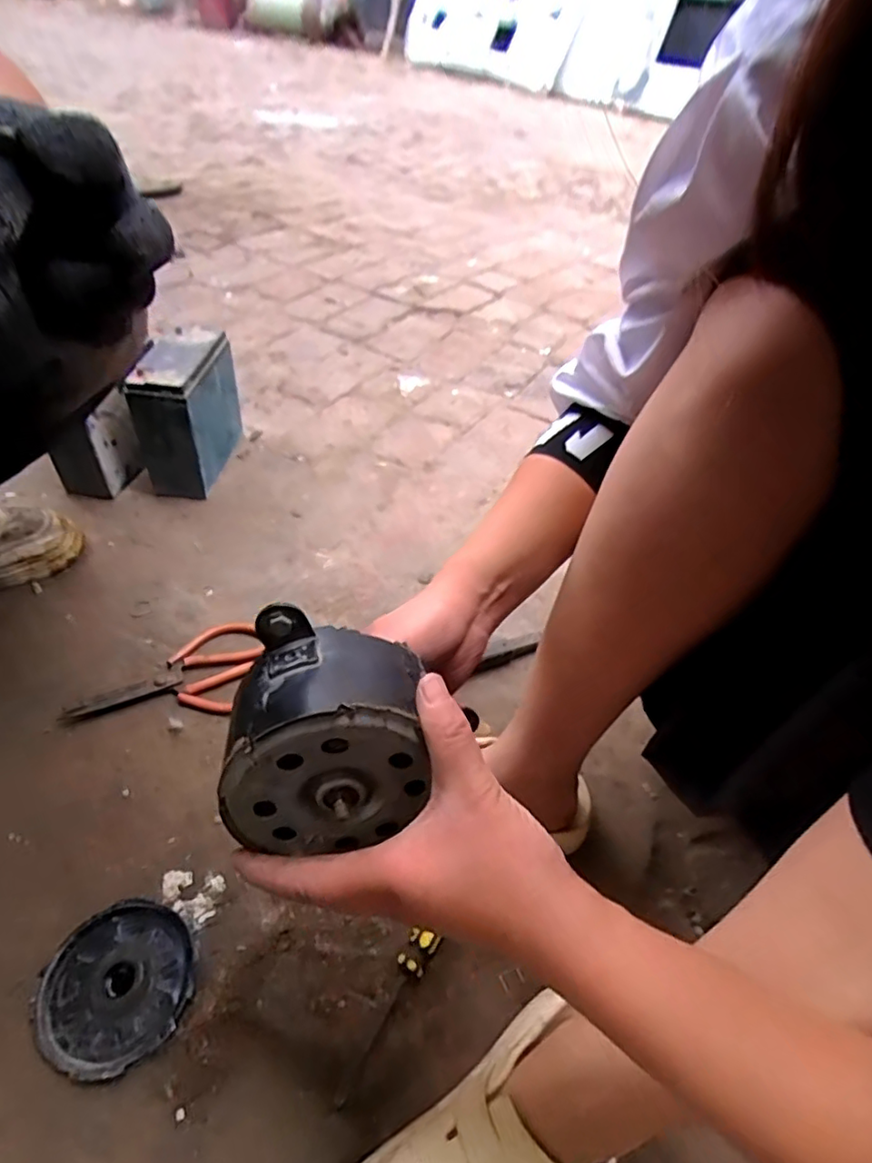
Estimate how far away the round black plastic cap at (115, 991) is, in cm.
42.6
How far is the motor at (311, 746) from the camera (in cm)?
29.9
